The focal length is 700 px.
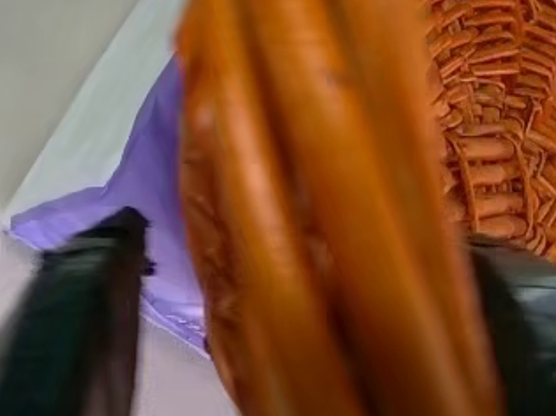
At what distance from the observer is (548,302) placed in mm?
80

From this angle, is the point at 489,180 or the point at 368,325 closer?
the point at 368,325

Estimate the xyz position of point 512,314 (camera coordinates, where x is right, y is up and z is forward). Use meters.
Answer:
(0.025, -0.011, 0.078)

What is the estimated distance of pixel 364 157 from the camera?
0.239ft

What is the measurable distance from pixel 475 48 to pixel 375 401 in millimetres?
172

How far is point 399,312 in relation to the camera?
0.07 metres

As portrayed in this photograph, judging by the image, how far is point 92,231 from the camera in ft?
0.31

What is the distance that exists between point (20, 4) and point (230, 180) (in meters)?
0.14

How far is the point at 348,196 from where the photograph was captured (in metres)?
0.07

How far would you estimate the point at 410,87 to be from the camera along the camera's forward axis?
75 millimetres

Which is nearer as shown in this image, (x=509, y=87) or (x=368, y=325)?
(x=368, y=325)

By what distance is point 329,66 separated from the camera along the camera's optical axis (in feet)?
0.24

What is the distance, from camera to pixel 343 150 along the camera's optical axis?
0.07m

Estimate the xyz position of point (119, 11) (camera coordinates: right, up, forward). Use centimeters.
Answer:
(-4.8, 6.0, 20.7)

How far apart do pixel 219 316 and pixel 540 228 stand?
6.59 inches

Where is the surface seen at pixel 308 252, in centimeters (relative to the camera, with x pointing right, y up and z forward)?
(0.3, -0.5, 7.4)

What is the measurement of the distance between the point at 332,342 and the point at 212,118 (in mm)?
27

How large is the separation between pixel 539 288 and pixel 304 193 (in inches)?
1.17

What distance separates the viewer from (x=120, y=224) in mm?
99
